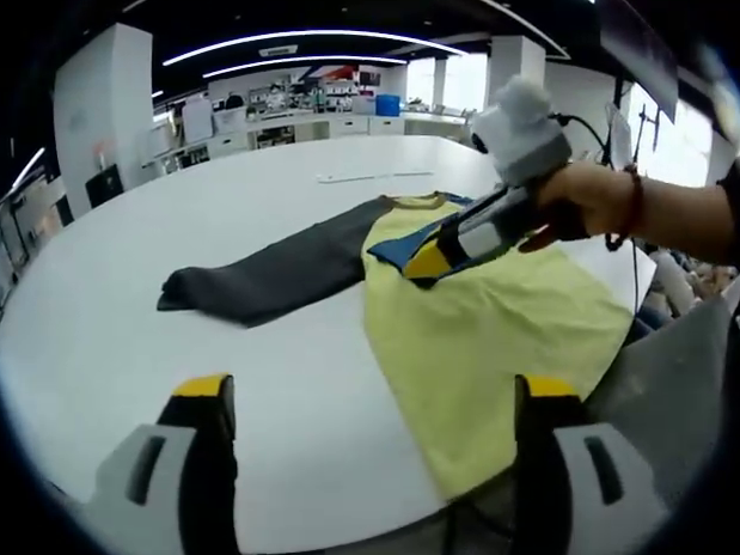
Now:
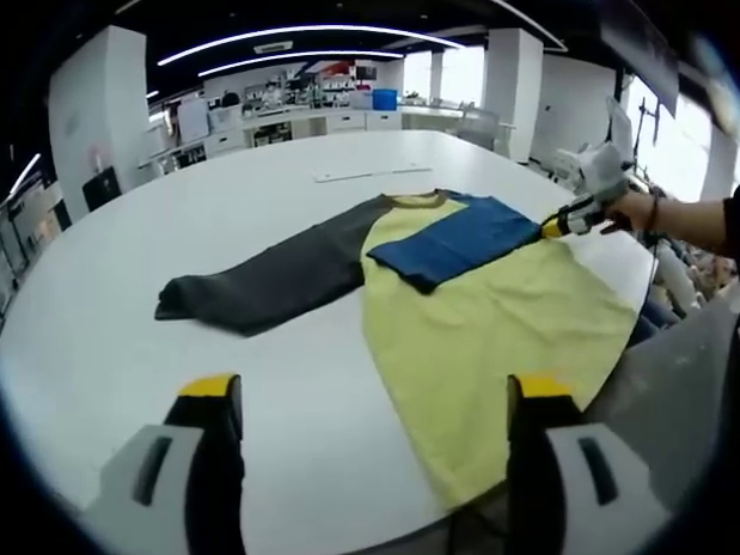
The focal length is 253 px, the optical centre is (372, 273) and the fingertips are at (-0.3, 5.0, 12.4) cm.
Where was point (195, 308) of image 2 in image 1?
[197, 299]
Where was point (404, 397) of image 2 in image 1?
[404, 389]
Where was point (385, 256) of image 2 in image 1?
[385, 253]
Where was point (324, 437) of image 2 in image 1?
[322, 426]
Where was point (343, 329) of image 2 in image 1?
[343, 322]
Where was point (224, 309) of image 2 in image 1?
[226, 300]
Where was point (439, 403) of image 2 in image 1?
[437, 395]
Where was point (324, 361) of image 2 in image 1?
[324, 352]
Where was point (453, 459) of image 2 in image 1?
[452, 450]
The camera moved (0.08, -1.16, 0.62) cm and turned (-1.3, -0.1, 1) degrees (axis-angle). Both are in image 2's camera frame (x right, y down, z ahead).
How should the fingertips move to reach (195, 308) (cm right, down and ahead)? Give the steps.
Match in image 1: (197, 299)
Lens distortion: too large to triangulate
Estimated depth ≈ 22.9 cm
Right of the camera ≈ -19.7 cm
Down from the camera ≈ 3.9 cm
From the fingertips = (right, down, depth) − fingertips = (-19.7, 3.9, 22.9) − (-0.3, 5.0, 12.4) = (-19.4, -1.1, 10.5) cm
Between the fingers? no
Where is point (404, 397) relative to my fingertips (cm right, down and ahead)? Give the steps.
Match in image 1: (404, 389)
Lens distortion: too large to triangulate
Estimated depth ≈ 18.0 cm
Right of the camera ≈ 2.5 cm
Down from the camera ≈ 9.8 cm
From the fingertips = (right, down, depth) − fingertips = (2.5, 9.8, 18.0) − (-0.3, 5.0, 12.4) = (2.8, 4.8, 5.6) cm
Between the fingers? no
